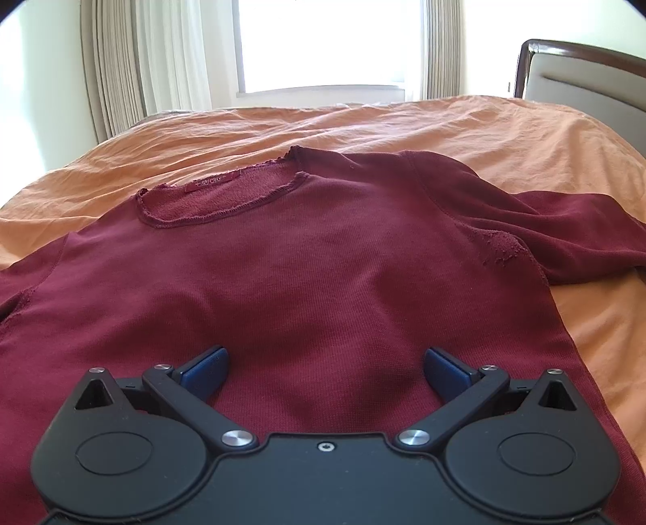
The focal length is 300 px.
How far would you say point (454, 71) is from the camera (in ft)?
6.58

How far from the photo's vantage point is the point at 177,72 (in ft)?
5.89

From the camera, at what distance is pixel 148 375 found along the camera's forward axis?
0.08 metres

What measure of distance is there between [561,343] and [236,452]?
16.3cm

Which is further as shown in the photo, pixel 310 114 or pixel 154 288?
pixel 310 114

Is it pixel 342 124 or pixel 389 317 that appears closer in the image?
pixel 389 317

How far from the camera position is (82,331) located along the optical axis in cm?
14.0

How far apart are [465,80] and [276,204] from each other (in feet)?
8.87

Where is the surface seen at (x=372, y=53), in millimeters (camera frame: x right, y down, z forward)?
(436, -2166, 2300)

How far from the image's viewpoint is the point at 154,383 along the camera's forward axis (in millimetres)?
79

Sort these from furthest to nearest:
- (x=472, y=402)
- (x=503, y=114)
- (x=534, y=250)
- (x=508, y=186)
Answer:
(x=503, y=114), (x=508, y=186), (x=534, y=250), (x=472, y=402)

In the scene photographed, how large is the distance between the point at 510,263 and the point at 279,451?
17.1 cm

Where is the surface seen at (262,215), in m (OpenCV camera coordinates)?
(-0.047, -0.046, 0.216)

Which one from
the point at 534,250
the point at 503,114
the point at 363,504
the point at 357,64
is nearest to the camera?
the point at 363,504

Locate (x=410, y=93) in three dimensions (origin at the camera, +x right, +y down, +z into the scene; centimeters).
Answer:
(72.3, -160.8, 220.1)

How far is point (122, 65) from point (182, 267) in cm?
277.6

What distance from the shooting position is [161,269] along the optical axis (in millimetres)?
180

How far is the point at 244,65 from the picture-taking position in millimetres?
1981

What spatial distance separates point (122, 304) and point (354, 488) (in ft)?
0.58

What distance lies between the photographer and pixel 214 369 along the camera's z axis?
0.12 m

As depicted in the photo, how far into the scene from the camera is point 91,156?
0.40 meters

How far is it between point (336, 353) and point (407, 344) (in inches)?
1.35

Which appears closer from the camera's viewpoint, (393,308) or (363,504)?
(363,504)
